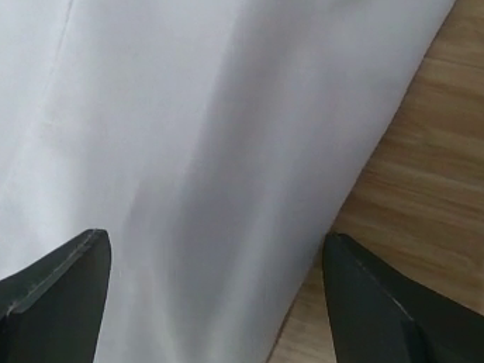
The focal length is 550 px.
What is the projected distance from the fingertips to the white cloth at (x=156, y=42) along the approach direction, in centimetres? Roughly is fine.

5cm

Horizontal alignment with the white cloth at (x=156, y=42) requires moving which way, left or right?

left

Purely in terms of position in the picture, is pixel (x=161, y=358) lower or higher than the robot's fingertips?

lower

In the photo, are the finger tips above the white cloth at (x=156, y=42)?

no

